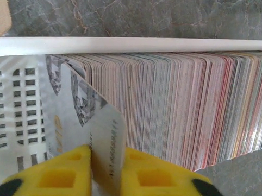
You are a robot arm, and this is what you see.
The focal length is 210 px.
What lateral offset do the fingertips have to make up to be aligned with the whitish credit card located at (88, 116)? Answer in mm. 8 mm to the left
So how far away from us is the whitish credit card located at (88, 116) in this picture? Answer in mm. 84 mm
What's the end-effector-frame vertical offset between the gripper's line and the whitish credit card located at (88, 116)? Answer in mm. 21 mm up
